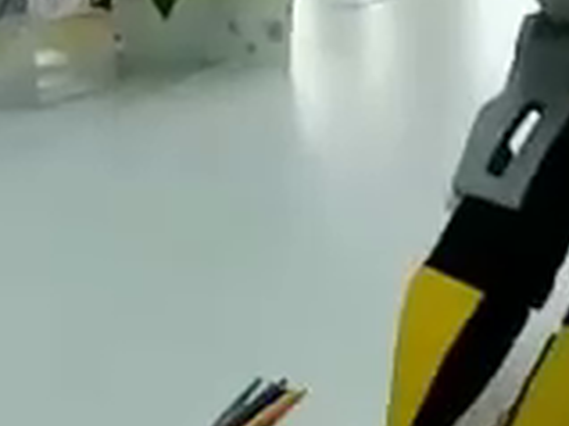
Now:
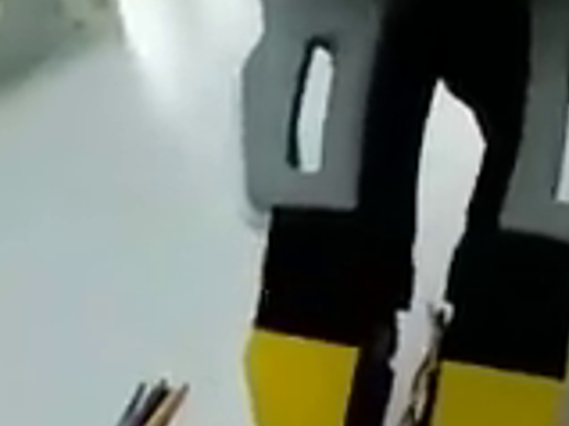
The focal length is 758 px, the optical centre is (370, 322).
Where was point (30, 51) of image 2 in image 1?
[195, 58]
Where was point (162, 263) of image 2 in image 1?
[298, 279]
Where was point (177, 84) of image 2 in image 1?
[334, 126]
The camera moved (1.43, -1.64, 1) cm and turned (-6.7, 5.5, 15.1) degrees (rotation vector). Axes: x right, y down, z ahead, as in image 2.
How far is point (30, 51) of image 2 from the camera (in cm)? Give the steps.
In image 1: (195, 58)
Lens distortion: too large to triangulate
Depth by eye ≈ 61.4 cm
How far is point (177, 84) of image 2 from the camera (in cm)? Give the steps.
In image 1: (334, 126)
Lens distortion: too large to triangulate
Depth by eye ≈ 45.8 cm
